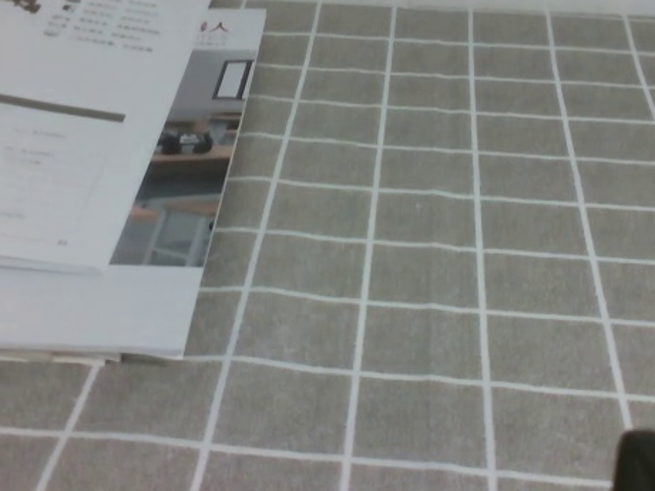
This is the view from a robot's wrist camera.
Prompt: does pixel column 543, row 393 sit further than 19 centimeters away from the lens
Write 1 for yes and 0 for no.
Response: 1

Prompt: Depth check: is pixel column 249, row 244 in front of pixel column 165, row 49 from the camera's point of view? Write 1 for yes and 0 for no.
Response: 1

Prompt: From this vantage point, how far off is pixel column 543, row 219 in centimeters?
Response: 39.2 centimeters

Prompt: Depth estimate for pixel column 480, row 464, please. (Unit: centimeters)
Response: 28.7 centimeters

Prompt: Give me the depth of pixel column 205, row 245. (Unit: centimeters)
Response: 35.8 centimeters

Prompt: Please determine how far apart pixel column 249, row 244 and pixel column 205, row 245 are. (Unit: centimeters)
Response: 2.3 centimeters

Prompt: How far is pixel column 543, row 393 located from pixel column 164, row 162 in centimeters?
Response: 20.3 centimeters

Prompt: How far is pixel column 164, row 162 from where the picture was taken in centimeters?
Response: 40.4 centimeters

